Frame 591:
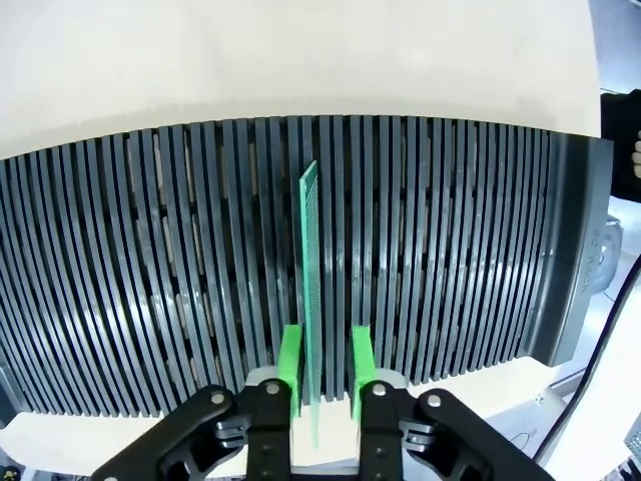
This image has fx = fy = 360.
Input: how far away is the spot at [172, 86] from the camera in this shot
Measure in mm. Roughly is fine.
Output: approx. 168 mm
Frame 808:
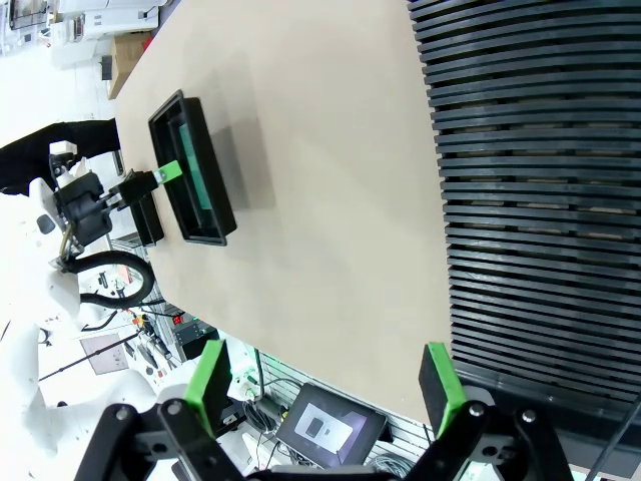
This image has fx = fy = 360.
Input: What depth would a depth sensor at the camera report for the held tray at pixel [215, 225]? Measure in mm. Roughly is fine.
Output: approx. 474 mm
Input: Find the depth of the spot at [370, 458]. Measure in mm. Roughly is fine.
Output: approx. 710 mm
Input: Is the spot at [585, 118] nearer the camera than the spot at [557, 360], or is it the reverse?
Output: the spot at [585, 118]
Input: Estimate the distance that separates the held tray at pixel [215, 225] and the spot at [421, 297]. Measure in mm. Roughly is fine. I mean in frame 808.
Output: approx. 296 mm
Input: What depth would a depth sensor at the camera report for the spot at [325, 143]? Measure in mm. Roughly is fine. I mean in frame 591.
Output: approx. 174 mm
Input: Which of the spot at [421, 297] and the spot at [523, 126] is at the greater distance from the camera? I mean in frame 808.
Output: the spot at [421, 297]
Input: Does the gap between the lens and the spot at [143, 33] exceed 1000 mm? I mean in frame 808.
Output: yes
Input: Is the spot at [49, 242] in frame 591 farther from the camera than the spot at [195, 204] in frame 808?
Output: no
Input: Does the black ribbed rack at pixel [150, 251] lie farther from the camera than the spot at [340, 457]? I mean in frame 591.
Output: no
